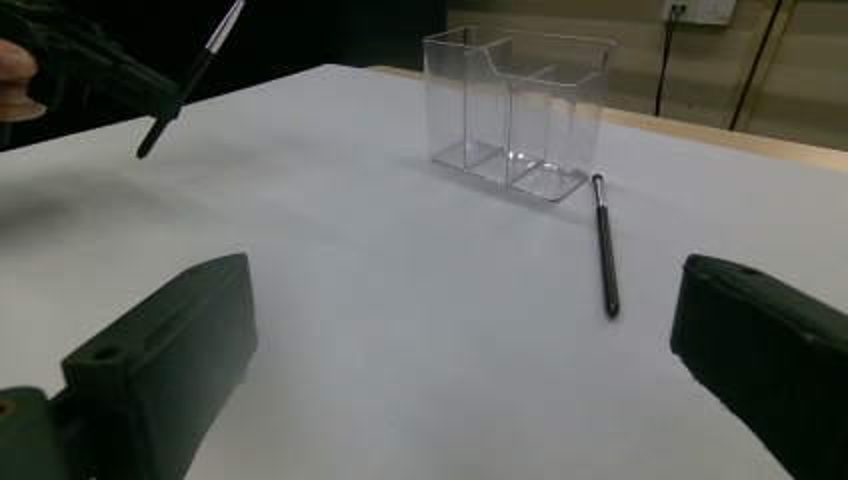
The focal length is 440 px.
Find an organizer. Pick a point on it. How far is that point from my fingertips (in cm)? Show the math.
Where the fingertips would meet: pixel (457, 264), depth ~ 11.2 cm
Organizer: pixel (517, 83), depth ~ 28.7 cm
Ahead = object depth - fingertip depth = 28.7 - 11.2 = 17.5 cm
Right of the fingertips ~ 5.3 cm
Down from the fingertips ~ -11.0 cm
Distance = sqrt(ahead**2 + right**2 + down**2) = sqrt(17.5**2 + 5.3**2 + (-11.0)**2) = 21.3 cm
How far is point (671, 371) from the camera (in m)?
0.194
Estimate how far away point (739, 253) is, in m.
0.258
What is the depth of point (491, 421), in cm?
18.0
